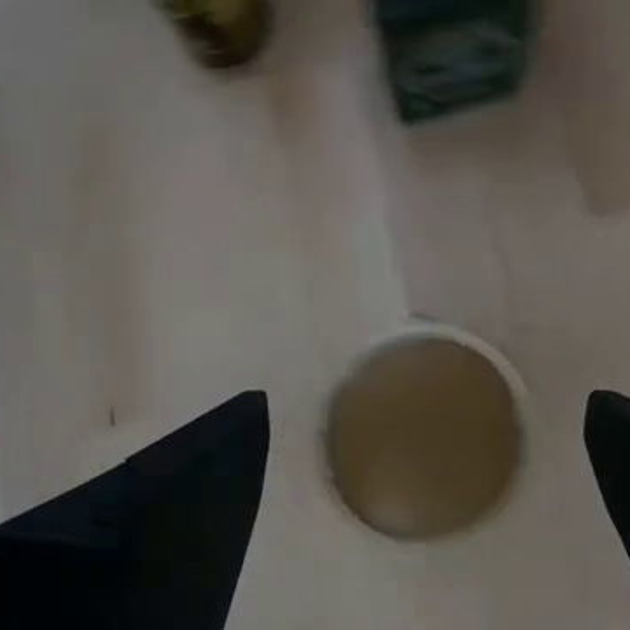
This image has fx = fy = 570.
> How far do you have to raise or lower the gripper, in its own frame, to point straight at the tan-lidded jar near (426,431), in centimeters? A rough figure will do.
2 cm down
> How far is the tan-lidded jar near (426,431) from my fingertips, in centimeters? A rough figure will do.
approx 3 cm
